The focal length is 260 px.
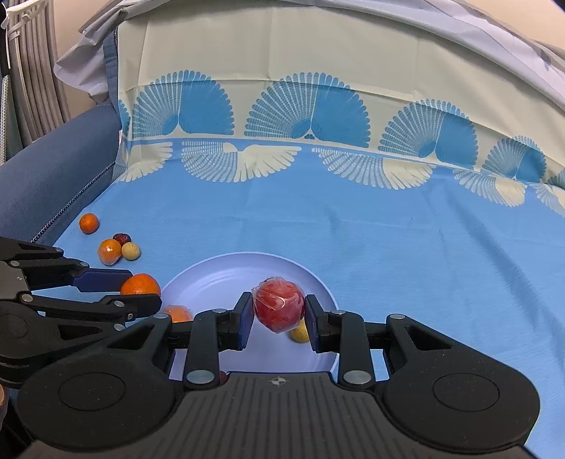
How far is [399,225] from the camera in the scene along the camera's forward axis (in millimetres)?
390

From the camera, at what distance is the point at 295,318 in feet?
0.442

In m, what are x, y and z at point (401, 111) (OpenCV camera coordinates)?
(0.270, -0.269, 0.519)

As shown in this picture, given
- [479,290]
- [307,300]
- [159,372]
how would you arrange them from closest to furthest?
[159,372] → [307,300] → [479,290]

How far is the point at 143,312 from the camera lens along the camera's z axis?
0.166 m

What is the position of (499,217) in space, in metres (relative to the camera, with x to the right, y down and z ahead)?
(0.431, -0.027, 0.399)

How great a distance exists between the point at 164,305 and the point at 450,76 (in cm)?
71.4

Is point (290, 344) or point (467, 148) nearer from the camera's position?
point (290, 344)

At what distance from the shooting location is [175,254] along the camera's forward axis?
0.357m

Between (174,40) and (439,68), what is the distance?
2.024 feet

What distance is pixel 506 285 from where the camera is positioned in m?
0.280

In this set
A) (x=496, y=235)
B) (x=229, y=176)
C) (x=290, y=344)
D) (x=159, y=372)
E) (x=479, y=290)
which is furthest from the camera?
(x=229, y=176)

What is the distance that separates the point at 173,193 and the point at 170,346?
44.5cm

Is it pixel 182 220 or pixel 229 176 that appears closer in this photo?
pixel 182 220

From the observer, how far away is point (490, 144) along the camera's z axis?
0.511m

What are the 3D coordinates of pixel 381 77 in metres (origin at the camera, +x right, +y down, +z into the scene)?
(0.217, -0.337, 0.487)

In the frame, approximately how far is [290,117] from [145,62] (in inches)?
15.34

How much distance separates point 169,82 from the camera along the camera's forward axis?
517 millimetres

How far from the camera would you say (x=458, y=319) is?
256mm

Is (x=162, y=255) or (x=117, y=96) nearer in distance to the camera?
(x=162, y=255)

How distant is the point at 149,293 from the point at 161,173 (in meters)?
0.429

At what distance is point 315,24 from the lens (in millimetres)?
443

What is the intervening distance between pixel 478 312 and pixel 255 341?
10.93 inches
